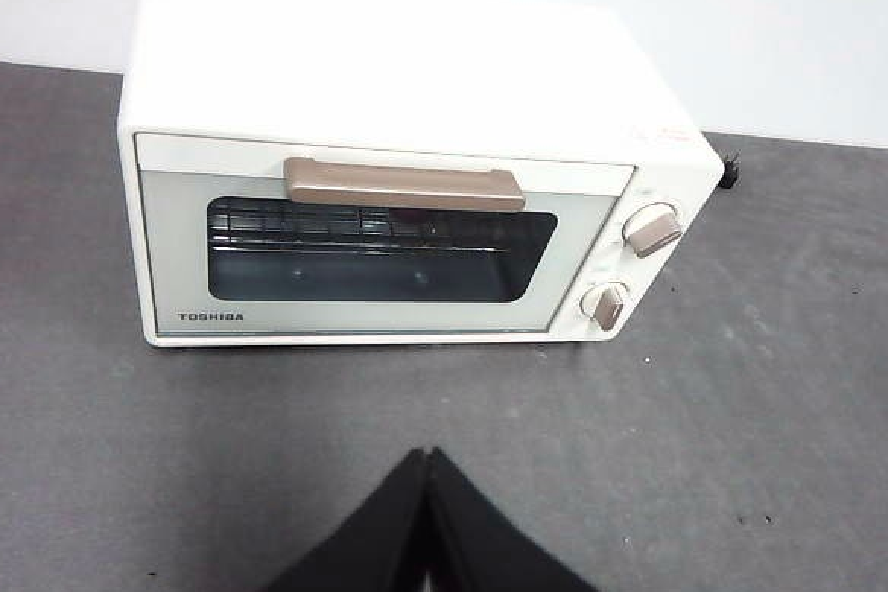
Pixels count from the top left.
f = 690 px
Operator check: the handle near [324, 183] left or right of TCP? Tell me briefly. Left, as far as I can tell.
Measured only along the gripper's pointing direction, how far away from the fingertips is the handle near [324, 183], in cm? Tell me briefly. Looks like 26.1 centimetres.
